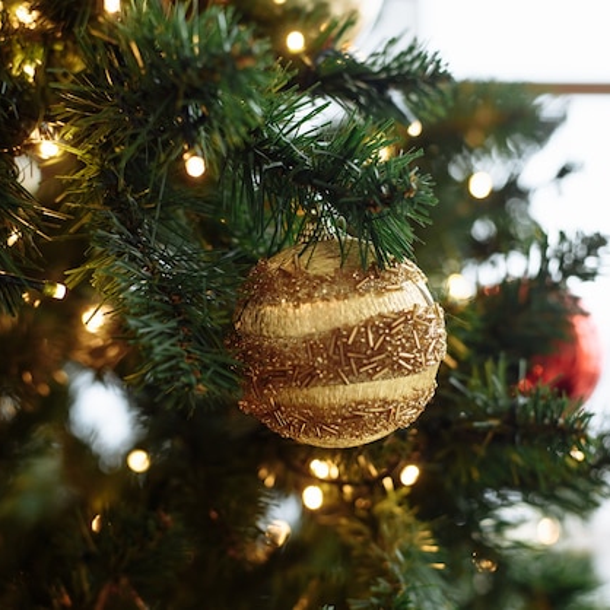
Q: Does the gold ornament ball at (337, 345) have a width larger than 1.6 in? Answer yes or no.
A: yes
Q: How much is the distance from the gold ornament ball at (337, 345) to the red ornament ball at (569, 362)?
A: 10.5 in
